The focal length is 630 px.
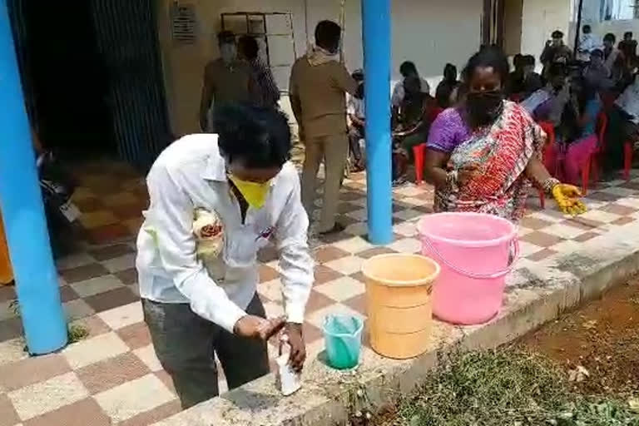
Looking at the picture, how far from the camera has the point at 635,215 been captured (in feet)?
18.2

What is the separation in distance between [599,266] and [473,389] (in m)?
1.31

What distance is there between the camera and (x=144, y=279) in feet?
6.71

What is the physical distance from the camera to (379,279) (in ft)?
7.19

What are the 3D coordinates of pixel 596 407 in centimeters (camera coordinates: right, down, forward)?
(85, 59, 194)

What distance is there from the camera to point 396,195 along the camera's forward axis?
20.8 feet

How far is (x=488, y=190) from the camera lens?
2.71 m

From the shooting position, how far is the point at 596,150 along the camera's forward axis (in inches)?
245

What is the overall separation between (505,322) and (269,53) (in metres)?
5.86

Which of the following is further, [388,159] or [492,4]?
[492,4]

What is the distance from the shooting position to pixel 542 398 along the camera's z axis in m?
2.10

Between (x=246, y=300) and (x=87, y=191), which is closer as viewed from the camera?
(x=246, y=300)

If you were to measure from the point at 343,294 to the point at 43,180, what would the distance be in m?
2.45

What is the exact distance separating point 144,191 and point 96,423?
167 inches

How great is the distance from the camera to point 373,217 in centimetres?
479

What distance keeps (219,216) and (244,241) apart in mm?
147

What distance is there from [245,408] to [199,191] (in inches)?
28.6

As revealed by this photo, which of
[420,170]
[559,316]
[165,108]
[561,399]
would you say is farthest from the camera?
[165,108]

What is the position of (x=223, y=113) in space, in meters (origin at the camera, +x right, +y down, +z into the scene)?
(-0.26, -0.27, 1.70)

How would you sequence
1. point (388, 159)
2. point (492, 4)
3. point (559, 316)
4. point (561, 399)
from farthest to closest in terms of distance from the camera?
point (492, 4) > point (388, 159) > point (559, 316) > point (561, 399)

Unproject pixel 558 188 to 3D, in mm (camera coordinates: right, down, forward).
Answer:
(988, -101, 2617)

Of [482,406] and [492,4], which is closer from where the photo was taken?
[482,406]

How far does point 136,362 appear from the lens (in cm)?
330
